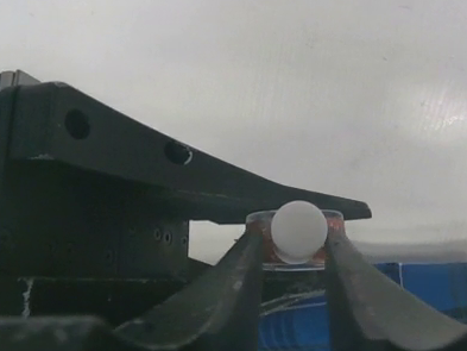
Width of the smooth white cylindrical cap please. -> 1.5 cm
Checking: how far is the smooth white cylindrical cap from my camera right now? -> 12.4 cm
